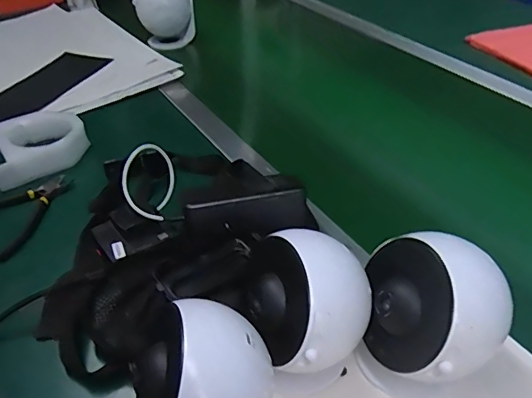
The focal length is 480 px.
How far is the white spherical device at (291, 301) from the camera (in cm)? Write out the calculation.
Opposite edges: (255, 246), (351, 352)
Real size: about 10.9 cm
Size in the image = sqrt((351 - 255)^2 + (352 - 246)^2) = 143 px
Distance from the camera = focal length * real size / size in the image = 480 * 10.9 / 143 = 36.6 cm
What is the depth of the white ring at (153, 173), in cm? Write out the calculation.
Opposite edges: (148, 143), (148, 219)
Real size: about 8.2 cm
Size in the image = 219 - 143 = 76 px
Distance from the camera = focal length * real size / size in the image = 480 * 8.2 / 76 = 51.8 cm
